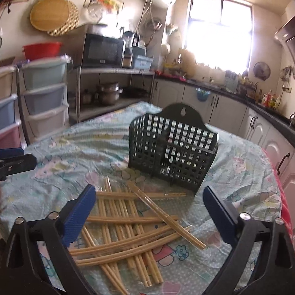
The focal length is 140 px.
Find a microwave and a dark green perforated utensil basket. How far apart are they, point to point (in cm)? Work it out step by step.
Microwave: pixel (103, 50), depth ≈ 81.7 cm
Dark green perforated utensil basket: pixel (171, 154), depth ≈ 27.6 cm
Offset in the image plane ≈ 85.5 cm
Depth offset = 81.7 − 27.6 = 54.1 cm
Distance = √(offset in the image plane² + depth offset²) = √(85.5² + 54.1²) = 101.2 cm
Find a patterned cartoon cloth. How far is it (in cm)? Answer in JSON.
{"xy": [241, 181], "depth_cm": 32.5}
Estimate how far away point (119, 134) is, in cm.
45.7
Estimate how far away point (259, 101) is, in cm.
145.7
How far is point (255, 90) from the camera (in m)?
1.471
